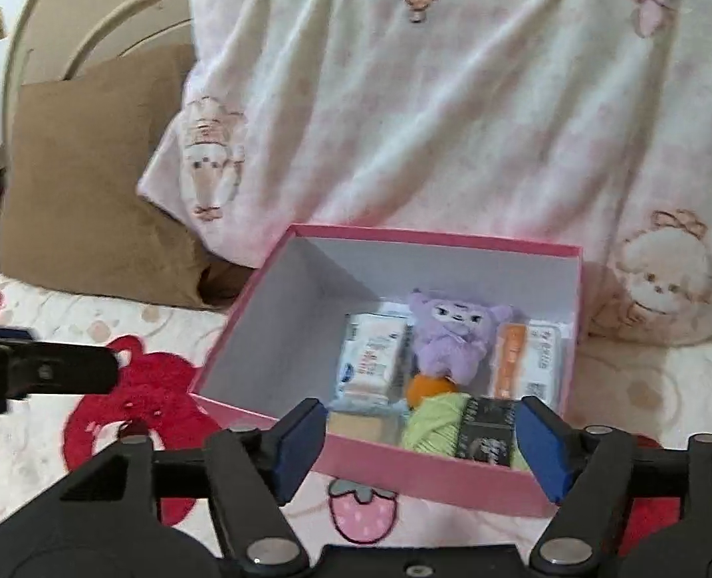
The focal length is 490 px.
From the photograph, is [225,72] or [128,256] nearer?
[225,72]

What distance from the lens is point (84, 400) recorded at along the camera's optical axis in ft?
1.708

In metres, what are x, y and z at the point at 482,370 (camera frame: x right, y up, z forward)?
(0.108, -0.070, 0.412)

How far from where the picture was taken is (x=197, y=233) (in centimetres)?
57.1

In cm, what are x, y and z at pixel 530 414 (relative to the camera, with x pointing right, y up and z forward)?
(4.3, -3.1, 11.4)

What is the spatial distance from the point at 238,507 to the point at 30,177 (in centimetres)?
84.8

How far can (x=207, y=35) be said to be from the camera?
472mm

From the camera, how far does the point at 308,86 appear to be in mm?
449

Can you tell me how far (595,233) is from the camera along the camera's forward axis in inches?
15.60

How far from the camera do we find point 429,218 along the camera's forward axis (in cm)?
47.2

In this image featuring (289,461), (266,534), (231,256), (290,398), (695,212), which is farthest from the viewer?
(231,256)

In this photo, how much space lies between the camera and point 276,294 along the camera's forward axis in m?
0.483

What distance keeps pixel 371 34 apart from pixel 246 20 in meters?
0.130

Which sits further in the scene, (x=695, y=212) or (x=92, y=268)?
(x=92, y=268)

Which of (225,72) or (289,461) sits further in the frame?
(225,72)

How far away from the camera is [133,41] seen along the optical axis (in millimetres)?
660

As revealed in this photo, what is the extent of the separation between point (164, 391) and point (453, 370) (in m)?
0.312

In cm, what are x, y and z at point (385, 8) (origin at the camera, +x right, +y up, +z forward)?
(2.0, 25.2, 39.4)

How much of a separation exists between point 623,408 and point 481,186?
236 mm

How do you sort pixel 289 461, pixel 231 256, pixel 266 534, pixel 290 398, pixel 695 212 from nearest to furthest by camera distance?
pixel 266 534, pixel 289 461, pixel 695 212, pixel 290 398, pixel 231 256

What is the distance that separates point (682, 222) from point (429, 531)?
33.4 cm

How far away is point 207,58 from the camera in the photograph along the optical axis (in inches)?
18.81

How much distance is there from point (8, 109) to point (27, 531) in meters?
1.209
